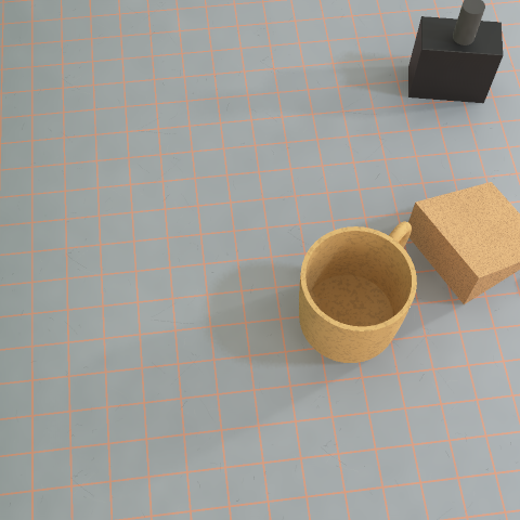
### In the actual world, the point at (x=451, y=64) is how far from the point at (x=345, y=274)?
224 millimetres

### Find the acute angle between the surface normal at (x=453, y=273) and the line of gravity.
90°

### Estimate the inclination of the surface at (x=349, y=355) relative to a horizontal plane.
87°

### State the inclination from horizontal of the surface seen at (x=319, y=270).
87°

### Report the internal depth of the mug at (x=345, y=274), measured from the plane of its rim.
75 millimetres

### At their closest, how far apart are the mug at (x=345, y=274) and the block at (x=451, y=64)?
172 millimetres

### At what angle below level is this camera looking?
63°

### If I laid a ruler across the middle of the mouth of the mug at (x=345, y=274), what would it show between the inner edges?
82 millimetres

